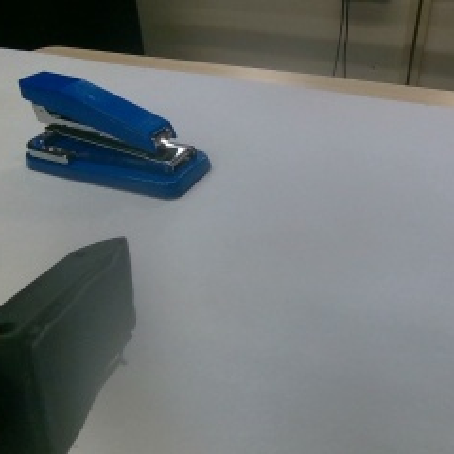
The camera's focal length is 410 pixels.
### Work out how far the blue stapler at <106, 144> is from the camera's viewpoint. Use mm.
273 millimetres.

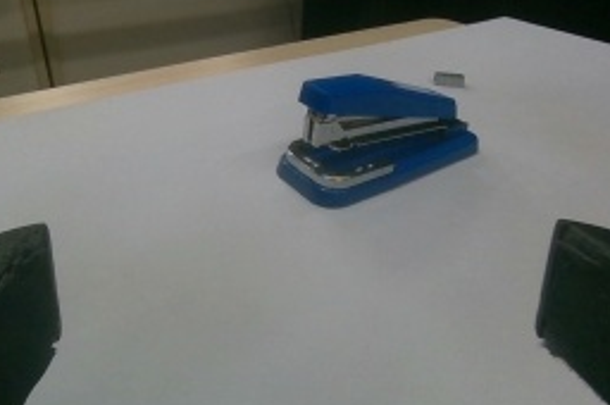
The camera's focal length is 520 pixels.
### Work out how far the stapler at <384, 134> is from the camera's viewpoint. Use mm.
306 millimetres.

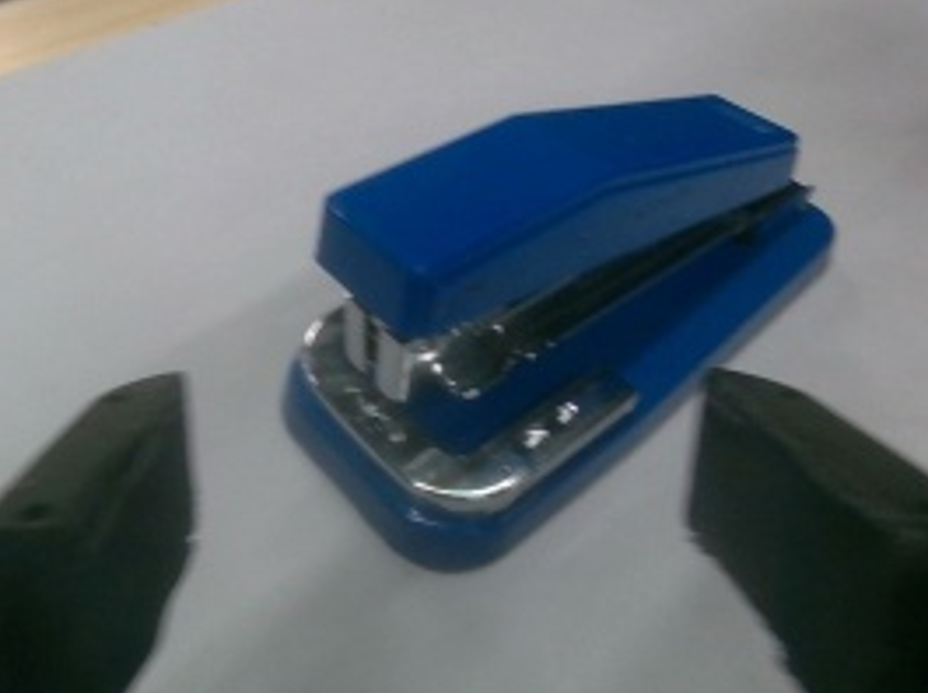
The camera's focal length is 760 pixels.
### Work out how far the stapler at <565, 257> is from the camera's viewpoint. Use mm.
120 millimetres.

